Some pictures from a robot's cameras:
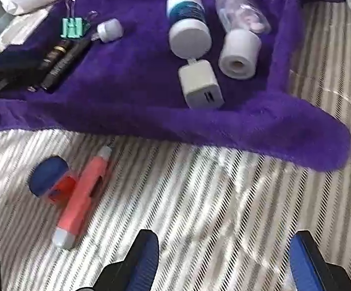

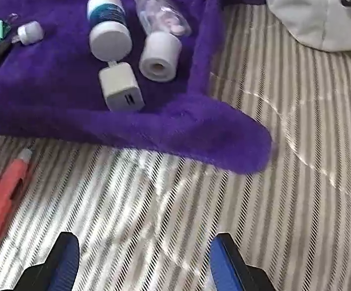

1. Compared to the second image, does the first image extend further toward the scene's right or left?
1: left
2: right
1
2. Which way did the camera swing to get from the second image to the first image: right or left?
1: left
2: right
1
